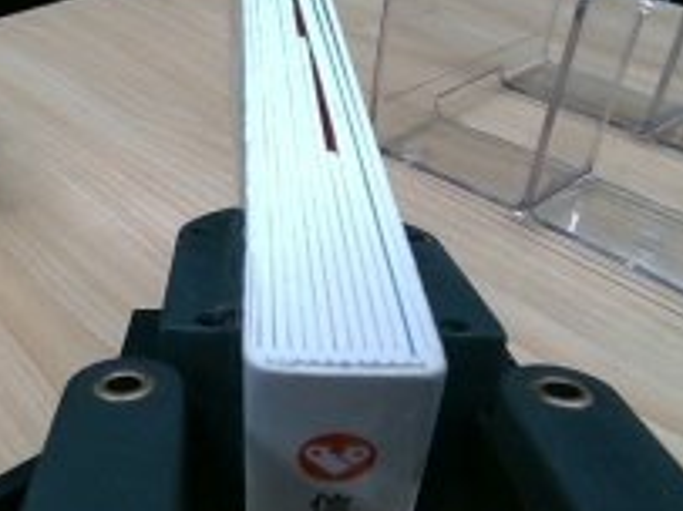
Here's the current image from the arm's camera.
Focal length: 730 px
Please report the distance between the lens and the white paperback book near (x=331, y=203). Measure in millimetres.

Around 85 millimeters.

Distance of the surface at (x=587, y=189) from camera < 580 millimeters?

Yes

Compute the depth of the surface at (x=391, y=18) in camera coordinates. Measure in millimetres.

The camera is 302 millimeters from the surface at (x=391, y=18).

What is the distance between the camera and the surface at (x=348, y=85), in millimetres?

I'd estimate 115 millimeters.

